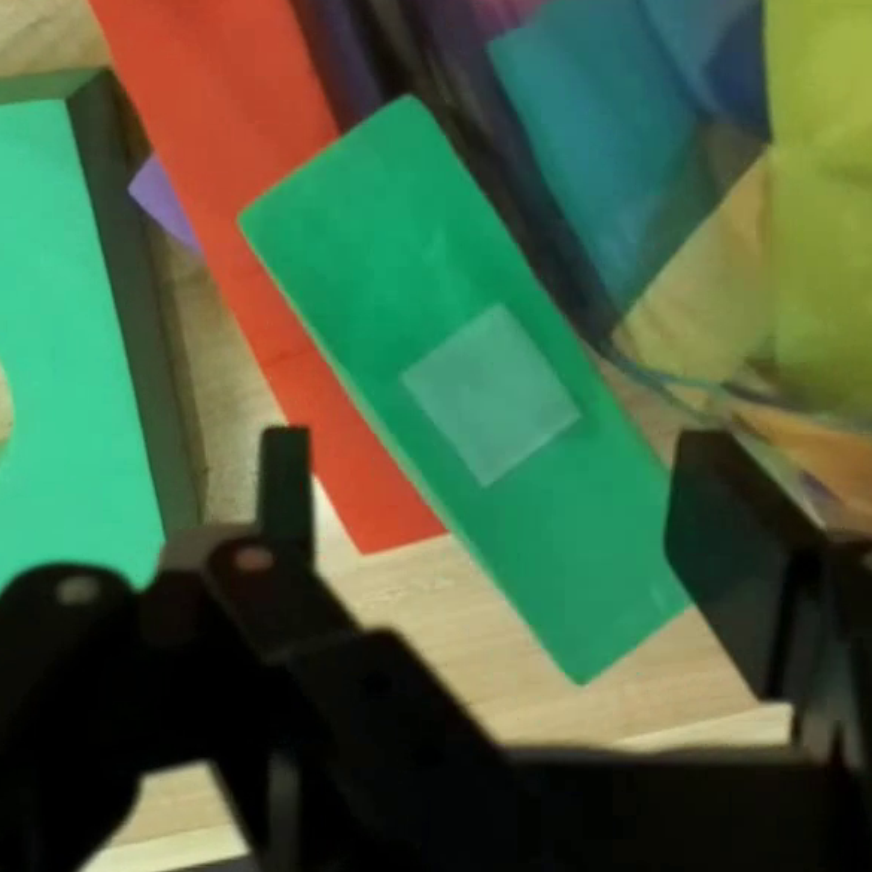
### Which fits the blank to make this true, closer to or farther from: 'the green arch is ___ the camera than the green triangle'?
farther from

### If the rule is 'grab the green arch unless it is farther from the camera than the green triangle', should the green arch be grabbed?
no

### Does moving the red block at (230,119) to the image centre require increasing its x-coordinate?
yes

### Suppose a toss meant for the red block at (230,119) hit the green arch instead. Did it go wide to the left or right of the target, as seen by the camera?
left

### If this image were shown on a transparent display and viewed from its front, is the green triangle to the right or left of the green arch?
right

